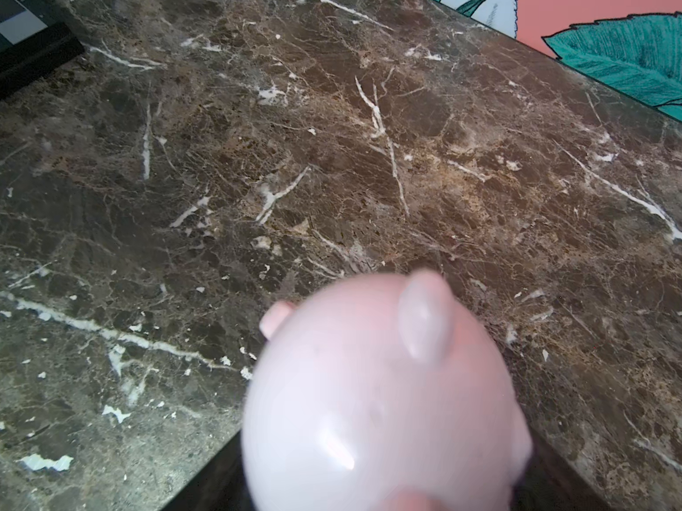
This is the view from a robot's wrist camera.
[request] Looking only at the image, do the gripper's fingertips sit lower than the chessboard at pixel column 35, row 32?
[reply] yes
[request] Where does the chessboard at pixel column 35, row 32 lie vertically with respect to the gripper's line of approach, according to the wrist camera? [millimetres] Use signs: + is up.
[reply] 145
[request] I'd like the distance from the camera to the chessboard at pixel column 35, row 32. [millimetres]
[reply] 278
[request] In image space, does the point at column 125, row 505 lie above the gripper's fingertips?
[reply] no
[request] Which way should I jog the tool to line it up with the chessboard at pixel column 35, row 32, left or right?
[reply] left
